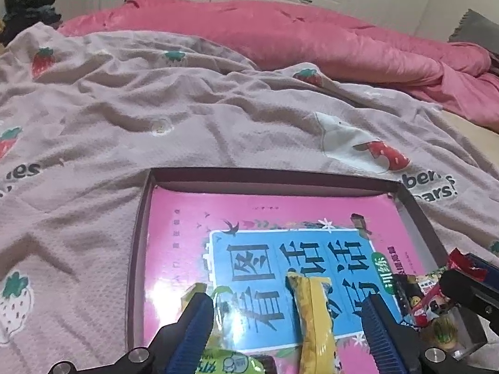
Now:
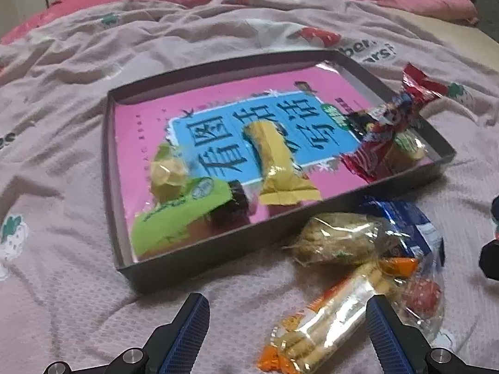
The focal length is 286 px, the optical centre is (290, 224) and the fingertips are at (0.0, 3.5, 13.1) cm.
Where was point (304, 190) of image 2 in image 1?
out of view
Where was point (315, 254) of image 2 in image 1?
out of view
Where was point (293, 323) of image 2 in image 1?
out of view
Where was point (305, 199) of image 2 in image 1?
out of view
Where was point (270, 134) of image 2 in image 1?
[316, 297]
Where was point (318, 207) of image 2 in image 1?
out of view
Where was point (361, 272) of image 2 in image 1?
out of view
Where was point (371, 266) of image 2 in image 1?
out of view
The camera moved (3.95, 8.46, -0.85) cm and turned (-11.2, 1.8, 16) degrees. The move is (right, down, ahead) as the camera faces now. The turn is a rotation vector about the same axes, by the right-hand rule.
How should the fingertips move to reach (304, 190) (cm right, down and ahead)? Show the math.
Same point in image 1: out of view, so can't triangulate
Estimated depth ≈ 18.7 cm
Right of the camera = (x − centre x) × depth / focal length = (304 − 290) × 18.7 / 286 = 0.9 cm
Down from the camera = (y − centre y) × depth / focal length = (190 − 224) × 18.7 / 286 = -2.2 cm
From the fingertips = (right, down, depth) − fingertips = (0.9, -2.2, 18.7) − (0.0, 3.5, 13.1) = (0.9, -5.7, 5.6) cm
Between the fingers? no
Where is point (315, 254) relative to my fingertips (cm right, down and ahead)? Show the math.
Same point in image 1: out of view, so can't triangulate
Estimated depth ≈ 16.3 cm
Right of the camera = (x − centre x) × depth / focal length = (315 − 290) × 16.3 / 286 = 1.4 cm
Down from the camera = (y − centre y) × depth / focal length = (254 − 224) × 16.3 / 286 = 1.7 cm
From the fingertips = (right, down, depth) − fingertips = (1.4, 1.7, 16.3) − (0.0, 3.5, 13.1) = (1.4, -1.8, 3.2) cm
Between the fingers? no
